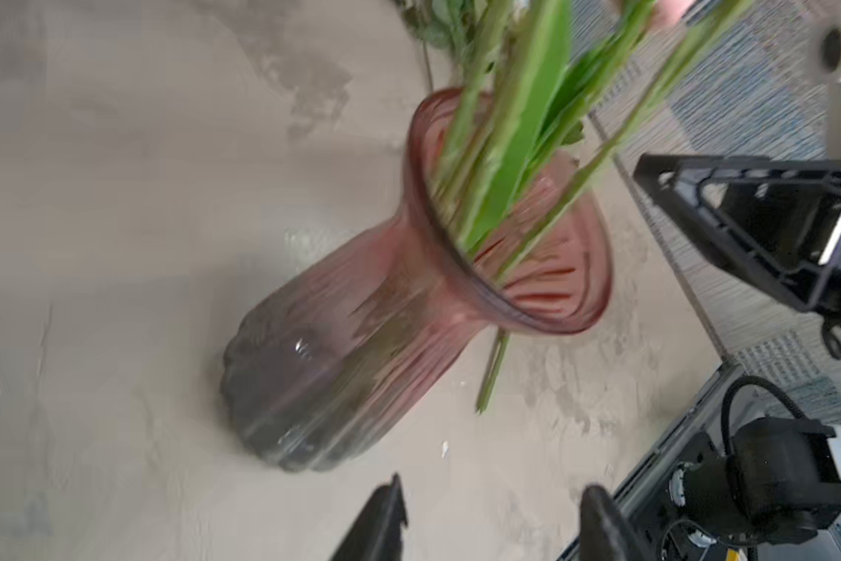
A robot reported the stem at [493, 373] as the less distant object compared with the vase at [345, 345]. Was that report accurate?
no
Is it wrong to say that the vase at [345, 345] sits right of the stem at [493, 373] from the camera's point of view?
yes
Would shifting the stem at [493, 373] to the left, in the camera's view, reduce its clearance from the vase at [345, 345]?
yes
